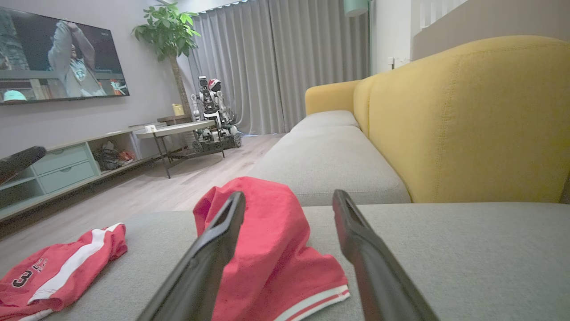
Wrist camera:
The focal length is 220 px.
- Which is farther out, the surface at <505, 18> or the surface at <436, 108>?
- The surface at <505, 18>
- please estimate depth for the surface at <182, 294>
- Roughly 61 millimetres
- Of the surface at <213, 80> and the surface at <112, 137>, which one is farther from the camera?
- The surface at <213, 80>
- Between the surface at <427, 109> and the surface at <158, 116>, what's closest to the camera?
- The surface at <427, 109>
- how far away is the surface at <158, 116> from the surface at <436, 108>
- Roughly 3453 millimetres
